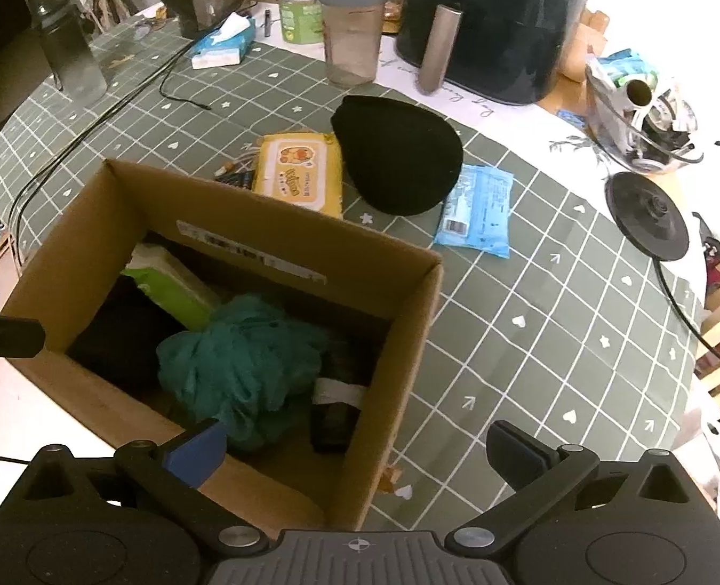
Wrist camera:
* **camera range to the point at (357, 409):** 11.7 inches
* **distance between the point at (217, 578) and the point at (357, 409):** 10.3 inches
* **the point at (217, 578) distance from viewpoint:** 1.6 inches
* **Distance (the point at (430, 152), the point at (697, 335)):** 14.8 inches
* **the point at (696, 379) depth (from camera):** 17.2 inches
* **depth at the point at (81, 226):** 9.6 inches
